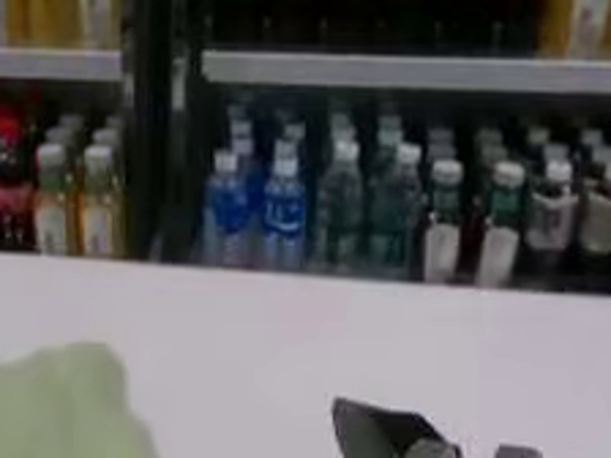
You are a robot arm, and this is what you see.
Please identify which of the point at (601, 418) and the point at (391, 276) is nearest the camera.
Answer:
point at (601, 418)
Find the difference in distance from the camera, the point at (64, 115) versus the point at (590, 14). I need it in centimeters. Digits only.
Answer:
18.1
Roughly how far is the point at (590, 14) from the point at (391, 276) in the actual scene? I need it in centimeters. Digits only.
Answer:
42.0
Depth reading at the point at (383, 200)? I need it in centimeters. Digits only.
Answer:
127.0
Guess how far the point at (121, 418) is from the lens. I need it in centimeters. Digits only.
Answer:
40.5
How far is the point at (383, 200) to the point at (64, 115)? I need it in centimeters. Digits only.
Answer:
50.8
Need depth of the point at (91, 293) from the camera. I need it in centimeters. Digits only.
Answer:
49.7
